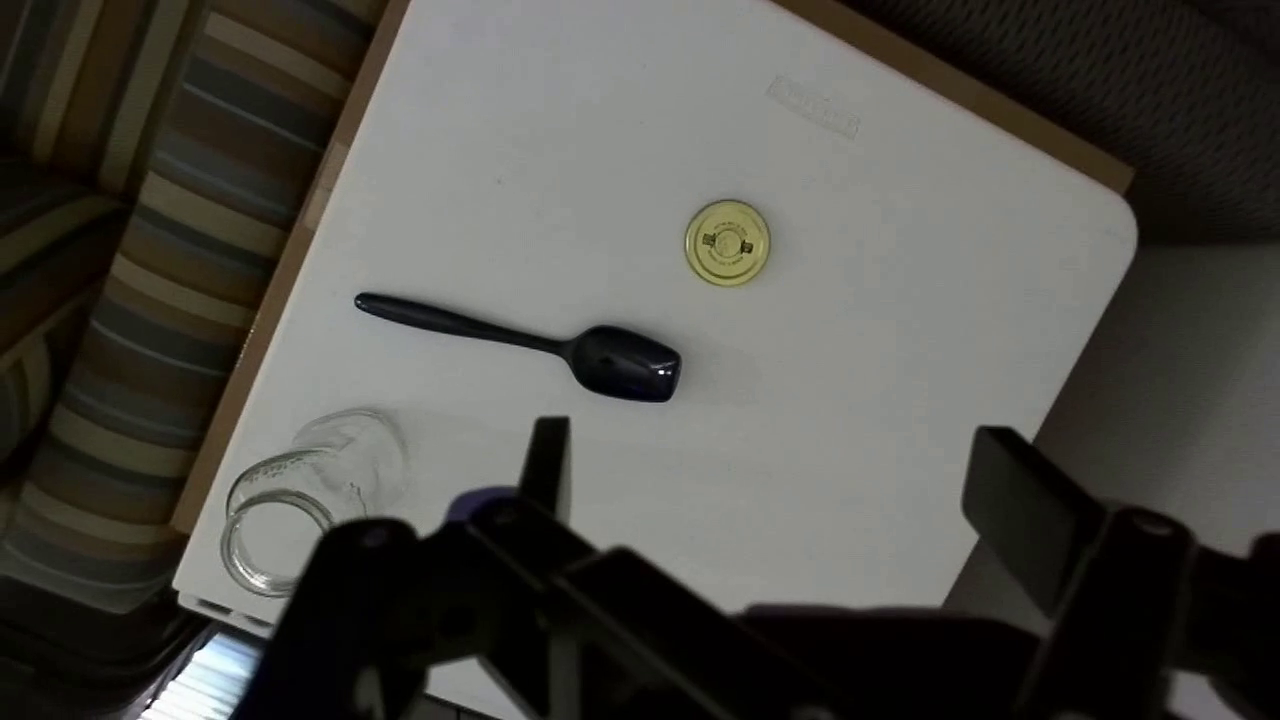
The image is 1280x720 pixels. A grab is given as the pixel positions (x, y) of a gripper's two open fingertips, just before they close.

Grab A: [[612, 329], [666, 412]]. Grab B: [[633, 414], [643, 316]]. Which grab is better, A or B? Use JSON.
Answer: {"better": "B", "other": "slips"}

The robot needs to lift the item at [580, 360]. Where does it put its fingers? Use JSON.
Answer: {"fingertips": [[612, 411], [632, 314]]}

